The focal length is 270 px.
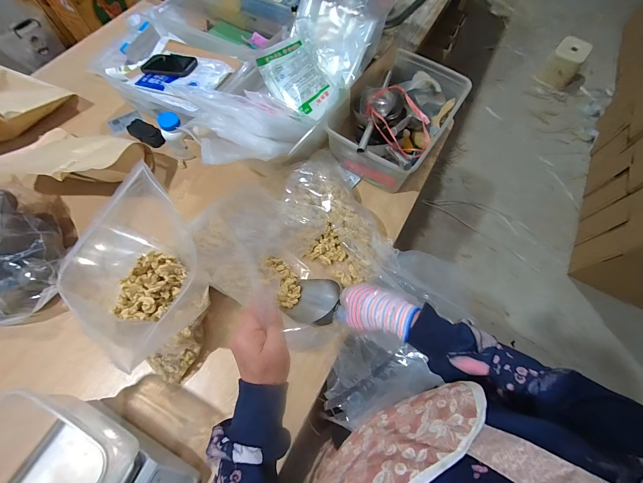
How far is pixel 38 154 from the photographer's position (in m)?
0.672

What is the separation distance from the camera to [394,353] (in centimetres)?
47.8

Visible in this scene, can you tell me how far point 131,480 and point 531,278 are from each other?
1.628 metres

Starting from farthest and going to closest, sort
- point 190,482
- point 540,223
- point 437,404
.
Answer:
point 540,223 > point 190,482 > point 437,404

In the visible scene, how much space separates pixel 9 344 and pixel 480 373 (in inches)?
33.07

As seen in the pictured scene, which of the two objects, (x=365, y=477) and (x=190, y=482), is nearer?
(x=365, y=477)

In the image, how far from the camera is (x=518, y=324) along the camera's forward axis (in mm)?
1332

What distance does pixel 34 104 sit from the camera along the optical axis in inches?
27.62

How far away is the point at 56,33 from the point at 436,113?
8.264 ft

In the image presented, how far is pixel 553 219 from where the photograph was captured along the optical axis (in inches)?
61.21

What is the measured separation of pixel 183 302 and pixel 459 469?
458mm

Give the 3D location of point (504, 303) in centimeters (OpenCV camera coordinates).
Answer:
(92.0, 31.3, 137.8)

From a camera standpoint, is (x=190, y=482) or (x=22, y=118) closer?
(x=190, y=482)

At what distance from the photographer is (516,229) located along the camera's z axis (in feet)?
4.785

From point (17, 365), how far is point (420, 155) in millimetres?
930

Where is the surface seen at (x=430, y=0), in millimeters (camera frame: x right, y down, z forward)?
(382, -847, 965)

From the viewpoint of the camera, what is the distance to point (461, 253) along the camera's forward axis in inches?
57.26

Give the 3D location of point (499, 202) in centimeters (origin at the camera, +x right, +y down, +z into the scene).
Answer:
(116.3, -25.2, 179.4)

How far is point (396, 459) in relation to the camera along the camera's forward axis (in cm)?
22.3

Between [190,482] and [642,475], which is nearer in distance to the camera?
[642,475]

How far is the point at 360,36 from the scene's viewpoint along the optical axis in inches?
26.45

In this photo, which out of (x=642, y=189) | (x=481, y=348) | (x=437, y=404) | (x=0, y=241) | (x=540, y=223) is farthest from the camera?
(x=540, y=223)

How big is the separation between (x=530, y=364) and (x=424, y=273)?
189mm
